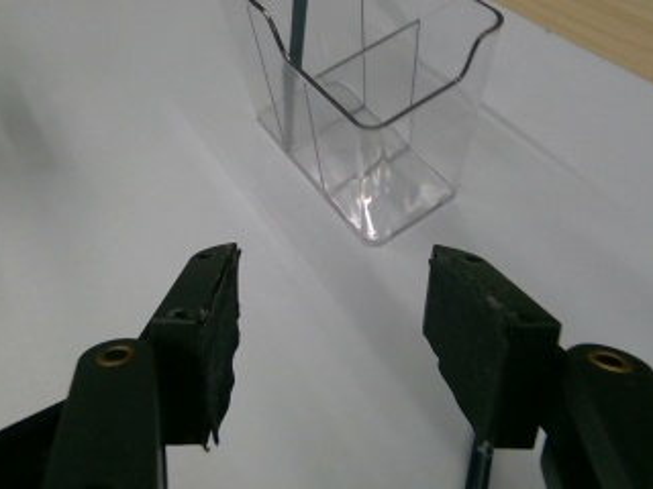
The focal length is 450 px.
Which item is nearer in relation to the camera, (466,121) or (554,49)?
(466,121)

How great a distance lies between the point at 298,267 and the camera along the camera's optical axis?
23.0cm

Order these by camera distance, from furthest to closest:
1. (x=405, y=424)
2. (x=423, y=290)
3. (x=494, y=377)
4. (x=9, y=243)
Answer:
(x=9, y=243)
(x=423, y=290)
(x=405, y=424)
(x=494, y=377)

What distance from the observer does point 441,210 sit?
239 millimetres

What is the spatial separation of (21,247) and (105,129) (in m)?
0.099

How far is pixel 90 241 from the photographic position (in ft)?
0.833

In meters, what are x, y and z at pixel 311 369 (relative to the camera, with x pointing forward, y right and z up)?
(0.203, -0.007, -0.058)

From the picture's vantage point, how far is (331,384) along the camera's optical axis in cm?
19.9

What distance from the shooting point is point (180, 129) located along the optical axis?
11.48 inches

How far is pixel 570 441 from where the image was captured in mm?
68

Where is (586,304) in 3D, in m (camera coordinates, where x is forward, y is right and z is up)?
(0.207, 0.116, -0.027)

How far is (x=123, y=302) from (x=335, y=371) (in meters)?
0.120

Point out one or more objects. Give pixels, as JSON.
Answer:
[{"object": "organizer", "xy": [378, 123]}]

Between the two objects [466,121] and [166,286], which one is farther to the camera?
[166,286]

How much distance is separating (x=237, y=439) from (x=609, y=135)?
24.8 centimetres

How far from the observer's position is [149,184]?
0.270 metres

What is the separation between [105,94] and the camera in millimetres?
320

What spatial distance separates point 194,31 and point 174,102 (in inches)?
3.15
